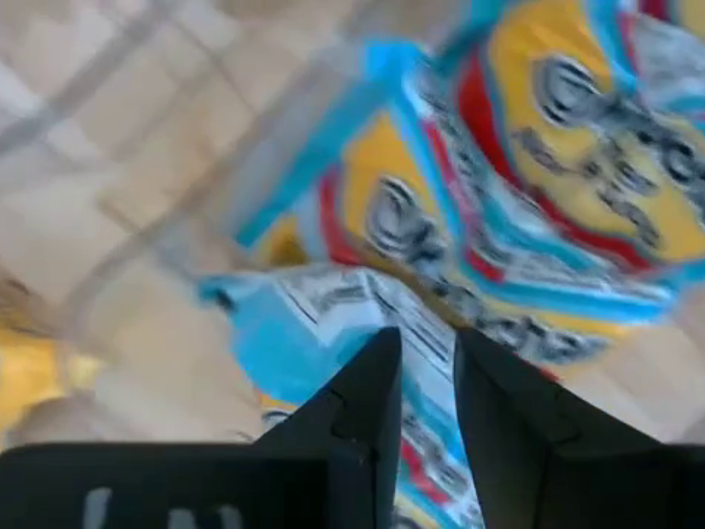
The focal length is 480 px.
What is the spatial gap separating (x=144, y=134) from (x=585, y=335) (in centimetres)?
19.1

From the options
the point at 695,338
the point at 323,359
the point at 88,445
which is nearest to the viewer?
the point at 88,445

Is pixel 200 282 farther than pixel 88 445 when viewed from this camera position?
Yes

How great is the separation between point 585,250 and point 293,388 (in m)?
0.096

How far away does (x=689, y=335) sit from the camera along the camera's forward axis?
0.232 m

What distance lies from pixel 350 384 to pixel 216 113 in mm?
168

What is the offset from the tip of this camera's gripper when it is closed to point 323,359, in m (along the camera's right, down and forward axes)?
(-0.025, 0.005, 0.017)

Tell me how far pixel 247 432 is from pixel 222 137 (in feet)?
0.468

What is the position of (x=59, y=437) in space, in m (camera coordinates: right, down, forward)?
(-0.143, 0.084, 0.238)

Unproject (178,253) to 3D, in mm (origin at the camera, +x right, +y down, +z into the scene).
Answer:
(-79, -5, 221)

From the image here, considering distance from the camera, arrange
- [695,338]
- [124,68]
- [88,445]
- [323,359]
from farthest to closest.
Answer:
[695,338] > [124,68] > [323,359] > [88,445]

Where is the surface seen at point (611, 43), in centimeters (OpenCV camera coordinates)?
(6.3, -5.4, 11.1)

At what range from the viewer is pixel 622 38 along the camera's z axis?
111 mm

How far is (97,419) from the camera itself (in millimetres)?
237

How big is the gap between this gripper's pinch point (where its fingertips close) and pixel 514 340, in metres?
0.046

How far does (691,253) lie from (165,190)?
0.661ft

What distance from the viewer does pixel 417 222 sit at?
13.4 cm

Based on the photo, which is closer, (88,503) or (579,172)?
(88,503)

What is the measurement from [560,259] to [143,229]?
0.176 meters

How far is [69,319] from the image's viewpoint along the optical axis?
0.226 meters

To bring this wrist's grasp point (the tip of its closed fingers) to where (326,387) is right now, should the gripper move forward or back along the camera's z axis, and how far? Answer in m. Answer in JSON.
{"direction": "back", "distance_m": 0.034}

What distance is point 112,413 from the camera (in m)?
0.236

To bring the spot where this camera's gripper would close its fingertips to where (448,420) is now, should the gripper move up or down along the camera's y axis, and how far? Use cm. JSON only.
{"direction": "down", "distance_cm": 2.2}

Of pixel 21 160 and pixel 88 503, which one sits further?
pixel 21 160

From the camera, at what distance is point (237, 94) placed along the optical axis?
0.678 ft

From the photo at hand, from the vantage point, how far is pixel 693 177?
121 millimetres

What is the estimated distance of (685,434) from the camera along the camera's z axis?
0.243m
